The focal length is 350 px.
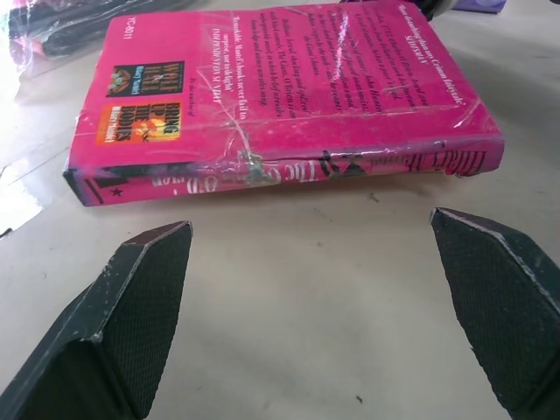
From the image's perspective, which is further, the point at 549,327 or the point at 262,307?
the point at 262,307

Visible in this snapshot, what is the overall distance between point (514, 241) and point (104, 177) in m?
0.139

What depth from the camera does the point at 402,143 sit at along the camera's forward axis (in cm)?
14.7

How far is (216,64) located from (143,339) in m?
0.146

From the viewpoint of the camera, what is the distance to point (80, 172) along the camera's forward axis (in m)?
0.138

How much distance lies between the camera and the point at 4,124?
20.6cm

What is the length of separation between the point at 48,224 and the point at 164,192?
0.060 m

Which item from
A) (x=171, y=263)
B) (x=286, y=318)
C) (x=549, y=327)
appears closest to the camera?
(x=549, y=327)

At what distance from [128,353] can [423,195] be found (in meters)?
0.141

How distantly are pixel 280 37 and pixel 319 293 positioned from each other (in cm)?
13.7

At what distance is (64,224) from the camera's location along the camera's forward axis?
156 mm

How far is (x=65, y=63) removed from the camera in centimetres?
25.4

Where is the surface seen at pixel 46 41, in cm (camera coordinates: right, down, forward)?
(-18.7, -13.6, 27.2)

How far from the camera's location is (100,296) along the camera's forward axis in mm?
63

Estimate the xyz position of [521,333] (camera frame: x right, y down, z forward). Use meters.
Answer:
(0.047, 0.024, 0.065)

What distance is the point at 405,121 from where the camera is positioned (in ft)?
0.505

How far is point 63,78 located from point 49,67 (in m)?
0.024

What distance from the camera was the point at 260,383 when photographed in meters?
0.117

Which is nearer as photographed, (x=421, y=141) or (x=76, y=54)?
(x=421, y=141)

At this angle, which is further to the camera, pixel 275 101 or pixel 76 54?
pixel 76 54

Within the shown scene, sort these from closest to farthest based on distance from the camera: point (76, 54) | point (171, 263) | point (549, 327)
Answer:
1. point (549, 327)
2. point (171, 263)
3. point (76, 54)

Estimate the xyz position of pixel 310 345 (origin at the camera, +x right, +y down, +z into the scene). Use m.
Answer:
(0.011, 0.049, 0.126)

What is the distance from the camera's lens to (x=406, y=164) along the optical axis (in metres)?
0.151
